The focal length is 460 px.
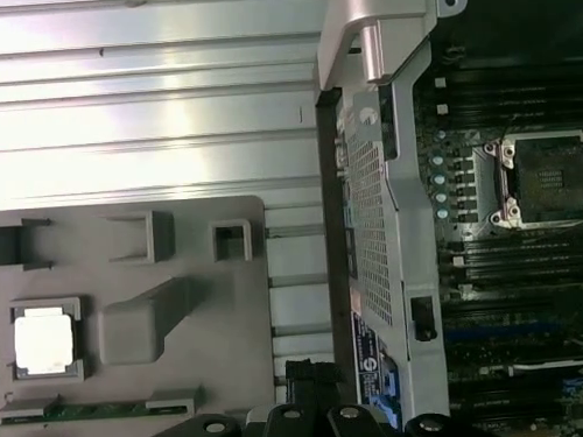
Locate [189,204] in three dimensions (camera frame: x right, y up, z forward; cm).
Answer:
(-8.1, 1.1, 36.6)

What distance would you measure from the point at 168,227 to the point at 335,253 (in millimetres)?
130

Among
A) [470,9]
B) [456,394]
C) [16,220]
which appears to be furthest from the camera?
[456,394]

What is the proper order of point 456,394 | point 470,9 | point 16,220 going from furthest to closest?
point 456,394 > point 16,220 > point 470,9

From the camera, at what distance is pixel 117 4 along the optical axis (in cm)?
37.0

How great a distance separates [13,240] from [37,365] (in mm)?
97

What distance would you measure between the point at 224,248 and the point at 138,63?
0.551 ft

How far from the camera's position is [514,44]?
323 mm

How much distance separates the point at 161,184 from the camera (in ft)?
1.215

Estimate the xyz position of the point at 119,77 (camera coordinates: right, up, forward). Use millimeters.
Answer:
(-140, 115, 370)

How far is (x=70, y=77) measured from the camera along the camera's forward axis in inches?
14.51

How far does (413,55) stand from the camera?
0.218 m

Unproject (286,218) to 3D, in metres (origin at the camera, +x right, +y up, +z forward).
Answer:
(-0.004, 0.000, 0.374)

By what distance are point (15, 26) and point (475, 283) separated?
0.423 m

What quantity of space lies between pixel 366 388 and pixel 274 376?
0.072 meters

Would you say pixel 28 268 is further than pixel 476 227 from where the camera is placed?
No

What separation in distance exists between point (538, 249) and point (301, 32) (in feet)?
0.843

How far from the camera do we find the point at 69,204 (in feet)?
1.204

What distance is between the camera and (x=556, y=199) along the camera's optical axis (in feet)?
1.186

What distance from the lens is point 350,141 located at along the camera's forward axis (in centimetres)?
30.7

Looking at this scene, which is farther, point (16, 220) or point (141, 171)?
point (141, 171)

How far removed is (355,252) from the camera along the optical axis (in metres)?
0.325

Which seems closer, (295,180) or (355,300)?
(355,300)
